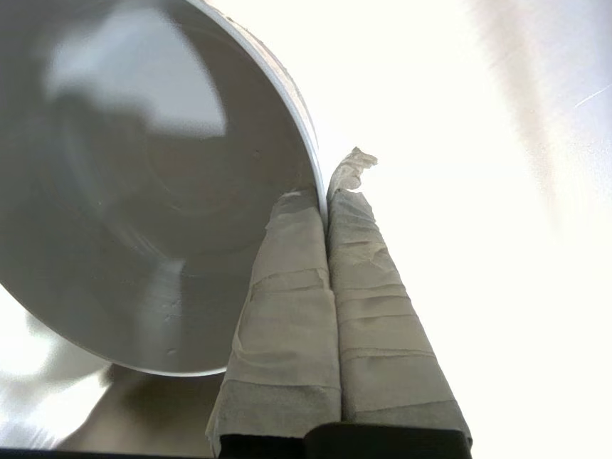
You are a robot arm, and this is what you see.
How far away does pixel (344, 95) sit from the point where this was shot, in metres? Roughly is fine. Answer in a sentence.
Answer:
It's about 0.29 m away.
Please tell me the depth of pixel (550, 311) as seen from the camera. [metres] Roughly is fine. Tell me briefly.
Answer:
About 0.36 m from the camera.
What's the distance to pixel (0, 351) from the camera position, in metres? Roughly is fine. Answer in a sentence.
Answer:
It's roughly 0.35 m from the lens.
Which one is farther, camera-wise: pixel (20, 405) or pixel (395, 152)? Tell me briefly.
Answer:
Farther: pixel (20, 405)
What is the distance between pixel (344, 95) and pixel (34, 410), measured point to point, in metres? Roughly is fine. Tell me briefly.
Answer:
About 0.35 m, straight-line.
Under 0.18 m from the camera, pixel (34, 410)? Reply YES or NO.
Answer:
NO
